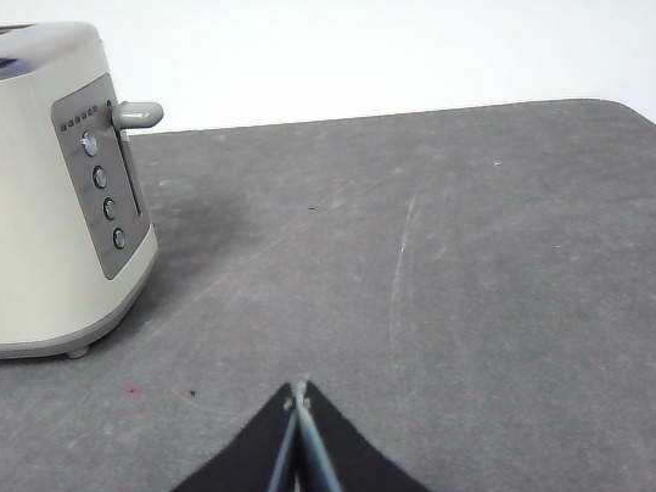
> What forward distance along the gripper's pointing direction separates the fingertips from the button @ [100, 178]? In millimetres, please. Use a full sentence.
For the fingertips to be even with the button @ [100, 178], the arm must advance 234 mm.
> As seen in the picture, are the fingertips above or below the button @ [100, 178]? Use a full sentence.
The fingertips appear below the button @ [100, 178] in the picture.
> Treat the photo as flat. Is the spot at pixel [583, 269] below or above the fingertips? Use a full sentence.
In the photo, the spot at pixel [583, 269] is above the fingertips.
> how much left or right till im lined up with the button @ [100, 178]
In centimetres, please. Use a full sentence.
The lateral shift required before the jaws line up with the button @ [100, 178] is 12.1 cm left.
